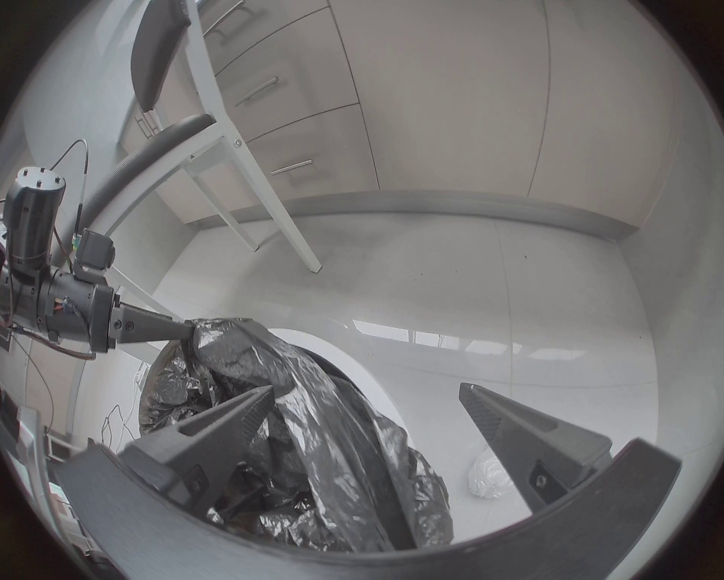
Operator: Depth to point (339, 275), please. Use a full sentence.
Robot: Seen from the camera, point (339, 275) lies at a depth of 504 millimeters.
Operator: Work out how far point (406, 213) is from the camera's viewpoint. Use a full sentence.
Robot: The distance from the camera to point (406, 213) is 588 millimeters.
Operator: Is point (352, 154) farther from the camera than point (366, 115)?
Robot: Yes
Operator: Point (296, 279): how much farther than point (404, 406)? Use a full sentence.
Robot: The additional distance from the camera to point (296, 279), beyond point (404, 406), is 231 millimeters.
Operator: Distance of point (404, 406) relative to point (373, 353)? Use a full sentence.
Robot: Measured point to point, point (373, 353) and point (404, 406) are 115 millimeters apart.
